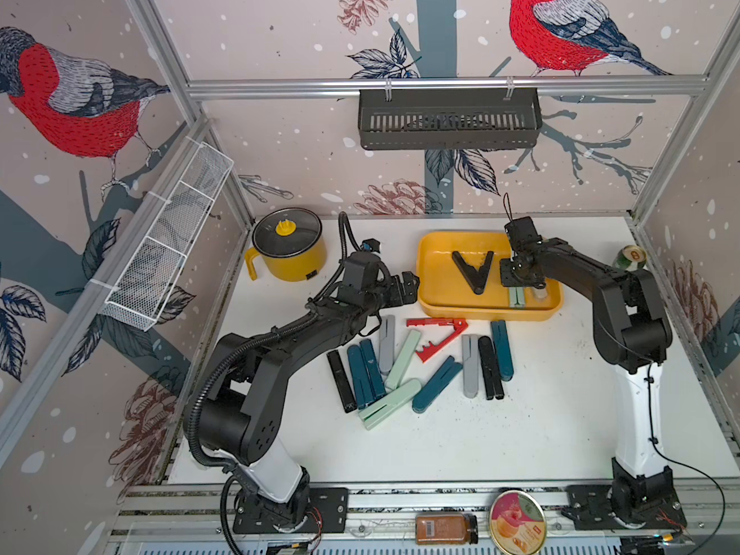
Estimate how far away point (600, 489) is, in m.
0.761
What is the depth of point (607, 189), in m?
1.213
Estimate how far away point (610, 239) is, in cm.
119.3
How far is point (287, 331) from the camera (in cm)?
56.3
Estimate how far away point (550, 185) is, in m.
1.204
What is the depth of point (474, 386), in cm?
88.1
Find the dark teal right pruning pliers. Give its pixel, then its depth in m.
(500, 338), 0.951 m
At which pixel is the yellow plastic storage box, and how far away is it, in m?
(443, 293), 1.054 m
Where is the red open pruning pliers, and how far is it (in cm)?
(430, 351), 93.9 cm
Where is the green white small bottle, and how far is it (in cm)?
(630, 257), 99.3 cm
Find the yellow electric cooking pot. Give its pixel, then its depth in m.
(289, 242), 1.018 m
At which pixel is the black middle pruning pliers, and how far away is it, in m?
(492, 383), 0.887 m
